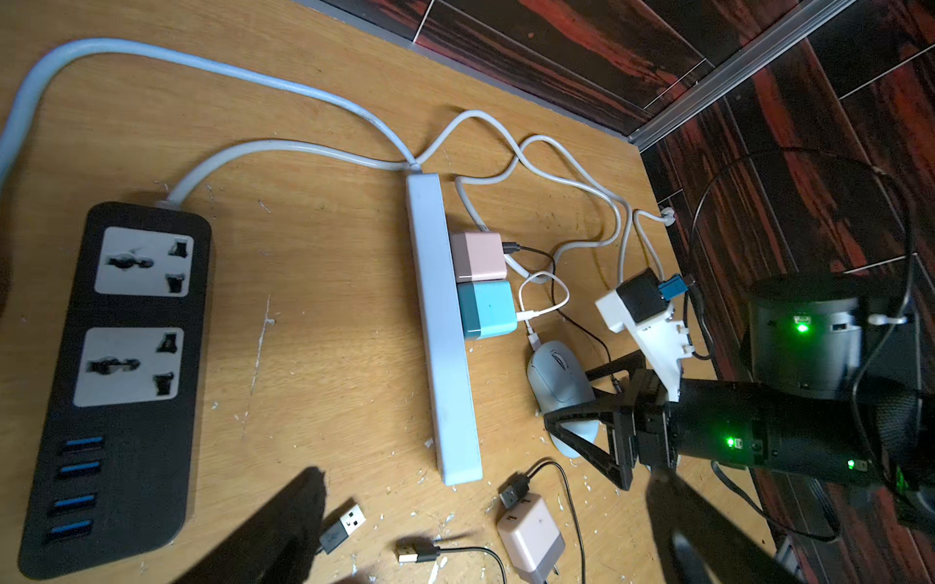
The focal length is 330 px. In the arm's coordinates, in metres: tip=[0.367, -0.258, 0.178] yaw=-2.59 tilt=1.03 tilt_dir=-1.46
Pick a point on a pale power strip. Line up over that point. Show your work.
Pale power strip: at (444, 329)
Spot straight below the gripper: (336, 464)
Error right in the image: about 0.050 m
Error up in the image: about 0.083 m
Image right, in the arm's axes = (cos(yaw), sin(yaw)) = (cos(-2.59), sin(-2.59)) = (-0.852, -0.524)
Image up, in the arm's axes = (-sin(yaw), cos(yaw)) = (0.524, -0.852)
Move = error right * image right + error up * image up = 0.050 * (-0.852, -0.524) + 0.083 * (0.524, -0.852) = (0.001, -0.097) m
Goal = tip + move = (0.367, -0.258) + (0.001, -0.097) = (0.368, -0.355) m
Length of the move = sqrt(0.001^2 + (-0.097)^2) = 0.097 m
Lined up to begin with (within 0.02 m)? 0.097 >= 0.02, so no
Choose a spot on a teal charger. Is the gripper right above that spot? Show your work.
Teal charger: at (488, 309)
Spot straight below the gripper: (336, 464)
Error right in the image: about 0.081 m
Error up in the image: about 0.101 m
Image right, in the arm's axes = (cos(yaw), sin(yaw)) = (cos(-2.59), sin(-2.59)) = (-0.852, -0.524)
Image up, in the arm's axes = (-sin(yaw), cos(yaw)) = (0.524, -0.852)
Move = error right * image right + error up * image up = 0.081 * (-0.852, -0.524) + 0.101 * (0.524, -0.852) = (-0.016, -0.128) m
Goal = tip + move = (0.367, -0.258) + (-0.016, -0.128) = (0.351, -0.386) m
Length of the move = sqrt((-0.016)^2 + (-0.128)^2) = 0.129 m
Lined up (within 0.02 m)? 0.129 >= 0.02, so no
